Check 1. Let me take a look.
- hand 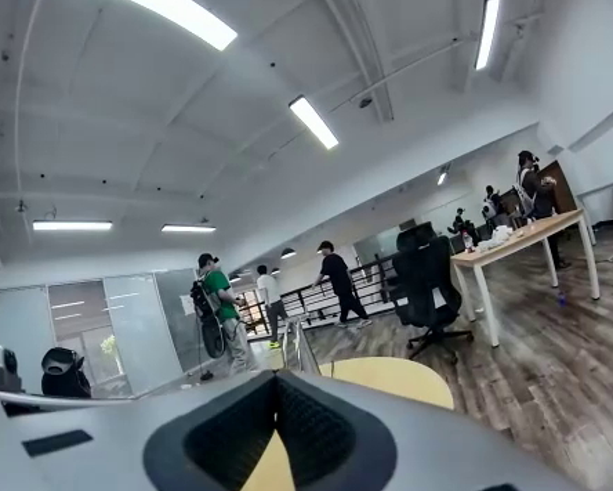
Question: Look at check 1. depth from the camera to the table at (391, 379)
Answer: 48 centimeters

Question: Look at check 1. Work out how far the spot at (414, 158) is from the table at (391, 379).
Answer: 415 centimeters

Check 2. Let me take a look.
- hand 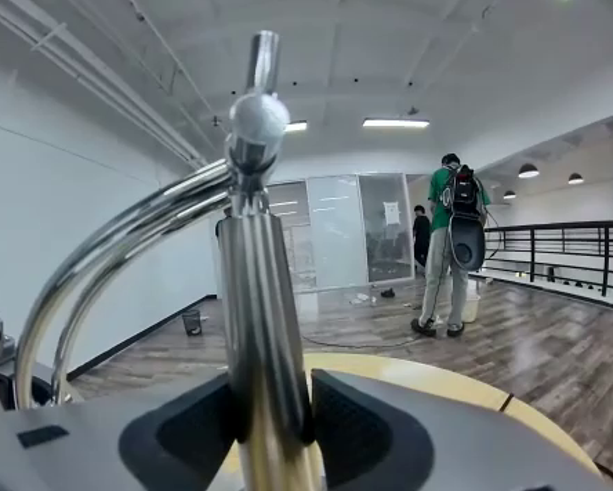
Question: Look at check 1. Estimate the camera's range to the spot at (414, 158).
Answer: 366 centimeters

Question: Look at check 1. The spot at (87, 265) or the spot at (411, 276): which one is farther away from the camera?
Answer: the spot at (87, 265)

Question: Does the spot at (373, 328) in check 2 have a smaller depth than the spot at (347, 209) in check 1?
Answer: yes

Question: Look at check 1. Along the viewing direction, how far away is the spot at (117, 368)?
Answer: 244 centimeters

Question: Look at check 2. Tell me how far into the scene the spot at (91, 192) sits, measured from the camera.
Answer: 154 centimeters

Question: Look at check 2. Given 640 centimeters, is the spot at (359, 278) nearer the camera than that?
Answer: yes

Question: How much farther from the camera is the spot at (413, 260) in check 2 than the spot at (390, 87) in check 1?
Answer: 138 centimeters

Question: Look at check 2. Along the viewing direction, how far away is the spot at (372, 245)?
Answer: 444 centimeters

